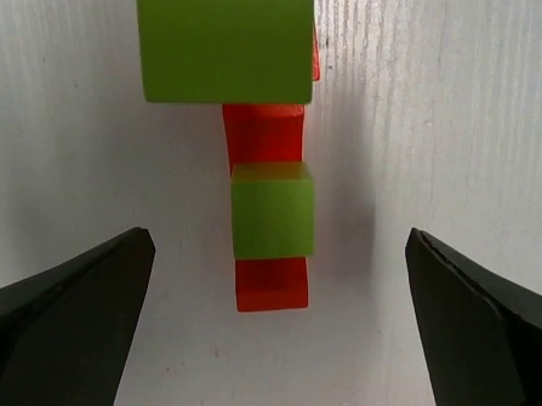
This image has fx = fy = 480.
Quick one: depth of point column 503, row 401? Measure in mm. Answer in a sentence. I'd estimate 82 mm.
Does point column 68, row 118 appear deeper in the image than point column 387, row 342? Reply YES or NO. NO.
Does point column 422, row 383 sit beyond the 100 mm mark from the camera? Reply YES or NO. YES.
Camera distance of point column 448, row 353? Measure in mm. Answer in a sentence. I'd estimate 111 mm.
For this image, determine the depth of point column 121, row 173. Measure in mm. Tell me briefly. Roughly 174 mm from the viewpoint.
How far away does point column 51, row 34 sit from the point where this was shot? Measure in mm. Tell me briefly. Roughly 158 mm from the viewpoint.
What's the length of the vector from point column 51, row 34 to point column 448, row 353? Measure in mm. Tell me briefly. roughly 154 mm
